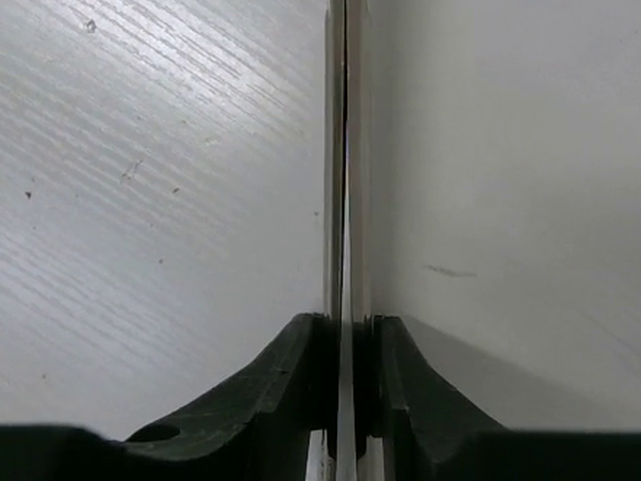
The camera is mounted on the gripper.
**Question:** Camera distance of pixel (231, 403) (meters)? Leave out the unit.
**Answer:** 0.090

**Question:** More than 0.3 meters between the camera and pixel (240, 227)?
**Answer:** no

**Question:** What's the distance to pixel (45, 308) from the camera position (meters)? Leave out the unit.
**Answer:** 0.159

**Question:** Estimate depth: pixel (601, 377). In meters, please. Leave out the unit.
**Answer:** 0.144

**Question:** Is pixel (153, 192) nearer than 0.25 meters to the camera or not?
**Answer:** yes

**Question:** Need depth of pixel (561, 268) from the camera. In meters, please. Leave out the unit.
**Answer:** 0.141

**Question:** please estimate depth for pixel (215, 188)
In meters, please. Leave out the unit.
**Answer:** 0.149

